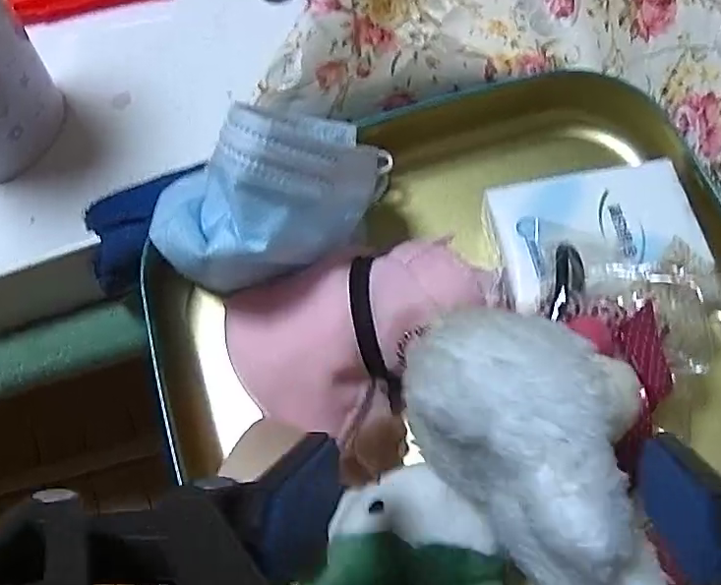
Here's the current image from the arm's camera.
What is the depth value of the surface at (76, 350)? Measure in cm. About 33.8 cm
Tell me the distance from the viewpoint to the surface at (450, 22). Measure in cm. About 27.9 cm
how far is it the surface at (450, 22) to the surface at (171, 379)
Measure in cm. About 17.2 cm
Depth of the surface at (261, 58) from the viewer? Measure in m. About 0.332 m
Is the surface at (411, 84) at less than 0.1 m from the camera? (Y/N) N
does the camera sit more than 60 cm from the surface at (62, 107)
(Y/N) N
